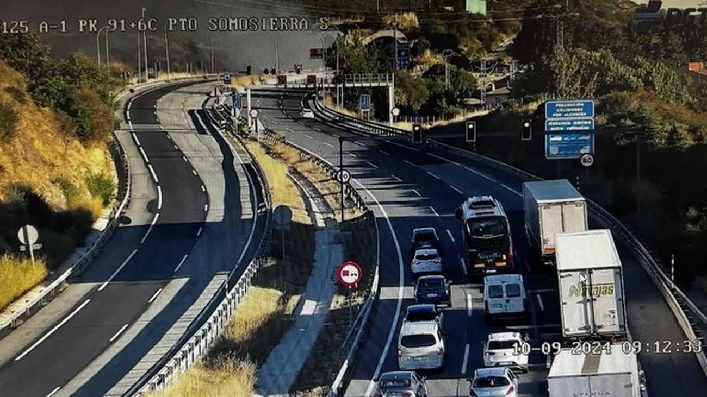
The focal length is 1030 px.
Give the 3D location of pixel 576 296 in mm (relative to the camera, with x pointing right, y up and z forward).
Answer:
(5437, -2384, 25016)

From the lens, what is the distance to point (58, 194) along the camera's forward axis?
1609 inches

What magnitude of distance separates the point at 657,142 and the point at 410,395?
2035 cm

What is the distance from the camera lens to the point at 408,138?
49906mm

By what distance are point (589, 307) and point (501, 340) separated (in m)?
2.36

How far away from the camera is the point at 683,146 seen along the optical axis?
123 feet

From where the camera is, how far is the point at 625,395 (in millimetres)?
19641

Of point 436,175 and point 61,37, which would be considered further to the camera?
point 436,175

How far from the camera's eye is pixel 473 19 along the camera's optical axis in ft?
129

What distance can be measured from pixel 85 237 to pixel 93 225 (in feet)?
5.62

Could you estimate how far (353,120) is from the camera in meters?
45.9

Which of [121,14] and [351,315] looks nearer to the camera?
[351,315]

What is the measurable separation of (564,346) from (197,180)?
96.6ft

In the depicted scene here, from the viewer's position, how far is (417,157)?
56.5 meters

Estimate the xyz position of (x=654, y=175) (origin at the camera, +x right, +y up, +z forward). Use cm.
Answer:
(1126, 85, 3844)

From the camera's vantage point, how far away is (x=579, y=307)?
2495 centimetres

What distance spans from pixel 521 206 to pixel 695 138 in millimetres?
7905

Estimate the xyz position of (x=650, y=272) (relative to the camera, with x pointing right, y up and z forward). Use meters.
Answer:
(9.06, -2.27, 31.30)

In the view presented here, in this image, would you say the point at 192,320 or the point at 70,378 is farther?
the point at 192,320

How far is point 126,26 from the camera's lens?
132ft

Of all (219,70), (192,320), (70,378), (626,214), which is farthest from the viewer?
(219,70)

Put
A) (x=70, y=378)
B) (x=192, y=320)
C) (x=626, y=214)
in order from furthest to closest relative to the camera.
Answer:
1. (x=626, y=214)
2. (x=192, y=320)
3. (x=70, y=378)

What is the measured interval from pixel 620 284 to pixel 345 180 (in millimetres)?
21710
